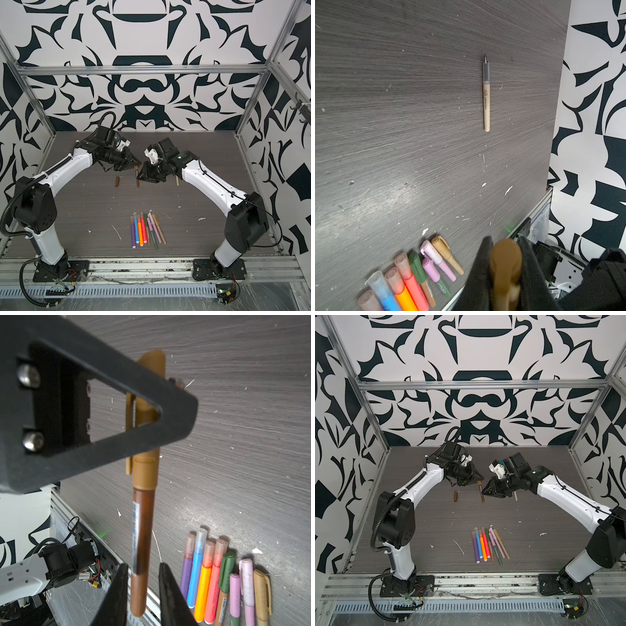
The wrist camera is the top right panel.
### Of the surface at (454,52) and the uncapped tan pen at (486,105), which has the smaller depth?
The surface at (454,52).

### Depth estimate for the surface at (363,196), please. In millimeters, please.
221 millimeters.

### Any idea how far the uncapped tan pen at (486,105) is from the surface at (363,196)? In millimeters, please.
214 millimeters.

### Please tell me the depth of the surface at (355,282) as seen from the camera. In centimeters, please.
24.0 centimeters.

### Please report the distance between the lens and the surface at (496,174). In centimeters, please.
39.8 centimeters.

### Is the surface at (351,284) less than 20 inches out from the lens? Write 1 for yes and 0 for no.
1

